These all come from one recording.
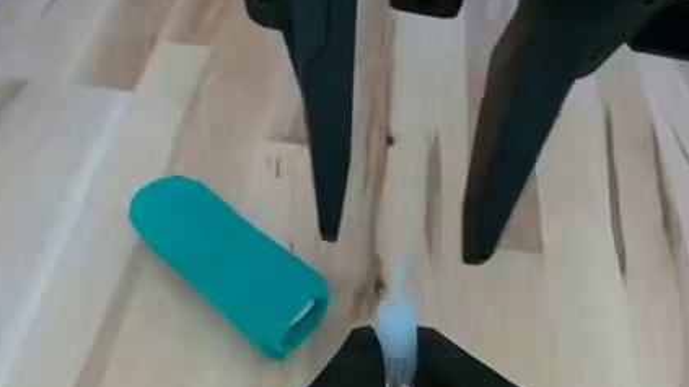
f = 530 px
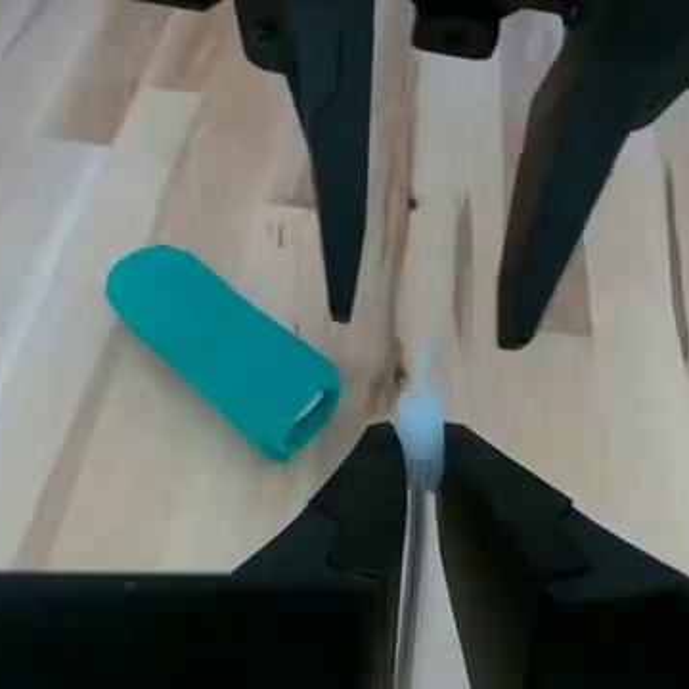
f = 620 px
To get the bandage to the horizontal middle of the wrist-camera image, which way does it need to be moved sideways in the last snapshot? right
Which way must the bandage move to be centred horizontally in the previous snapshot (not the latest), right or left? right
